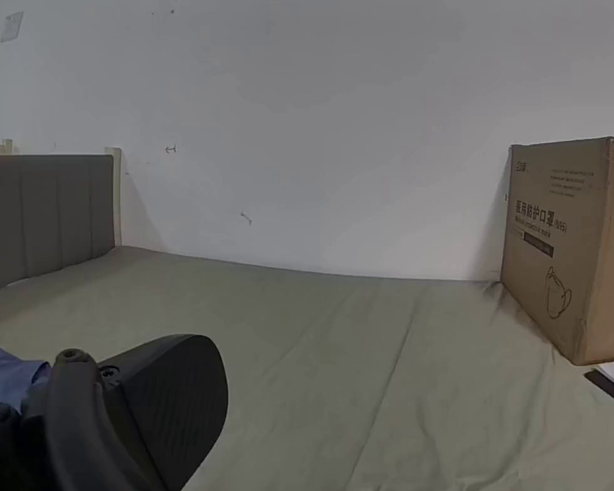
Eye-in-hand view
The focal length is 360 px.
Next: pixel [315, 317] or pixel [381, 240], which is closer to the camera? -> Pixel [315, 317].
For this image, determine the depth of pixel [350, 196]. -> 119.7 cm.
Work out how far pixel [497, 109] is from the camera's viewpoint. -> 101.6 cm.
